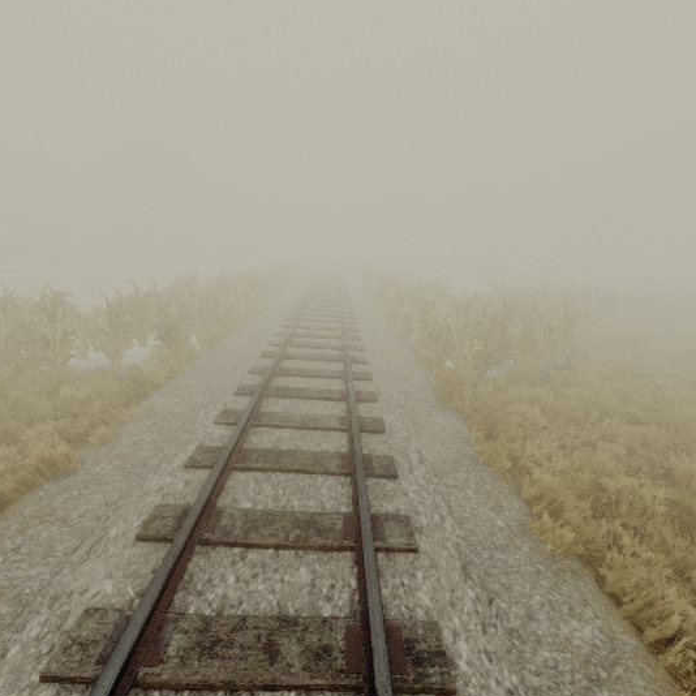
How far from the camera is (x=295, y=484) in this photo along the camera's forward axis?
4.62 meters

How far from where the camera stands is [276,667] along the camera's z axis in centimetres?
253

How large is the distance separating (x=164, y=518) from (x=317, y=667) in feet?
6.65

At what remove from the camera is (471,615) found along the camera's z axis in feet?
10.3

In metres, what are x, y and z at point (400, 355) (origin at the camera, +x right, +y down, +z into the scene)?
(1.43, 0.21, 11.34)

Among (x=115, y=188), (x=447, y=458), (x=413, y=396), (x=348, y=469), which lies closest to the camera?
(x=348, y=469)

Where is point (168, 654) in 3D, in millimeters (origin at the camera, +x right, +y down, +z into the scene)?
(-1133, 1943, 2563)

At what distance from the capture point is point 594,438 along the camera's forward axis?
7.27 metres

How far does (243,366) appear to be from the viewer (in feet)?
29.0

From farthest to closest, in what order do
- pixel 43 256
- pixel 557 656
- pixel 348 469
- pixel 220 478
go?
pixel 43 256 > pixel 348 469 > pixel 220 478 > pixel 557 656

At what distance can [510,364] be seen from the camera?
44.1 feet

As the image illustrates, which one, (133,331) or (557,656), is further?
(133,331)

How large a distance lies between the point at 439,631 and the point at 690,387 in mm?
11196

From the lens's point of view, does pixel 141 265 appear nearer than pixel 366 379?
No

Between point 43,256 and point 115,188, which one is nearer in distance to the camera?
point 43,256

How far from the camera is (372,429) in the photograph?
19.9 ft

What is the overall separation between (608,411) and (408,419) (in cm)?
404

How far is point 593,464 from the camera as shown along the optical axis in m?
5.79

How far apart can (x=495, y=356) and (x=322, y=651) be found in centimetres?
1102

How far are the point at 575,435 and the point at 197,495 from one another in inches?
255

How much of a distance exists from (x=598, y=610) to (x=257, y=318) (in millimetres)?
13254

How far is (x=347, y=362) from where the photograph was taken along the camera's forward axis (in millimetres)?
8784

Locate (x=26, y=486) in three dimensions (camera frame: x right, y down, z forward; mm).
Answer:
(-3779, 1639, 4801)
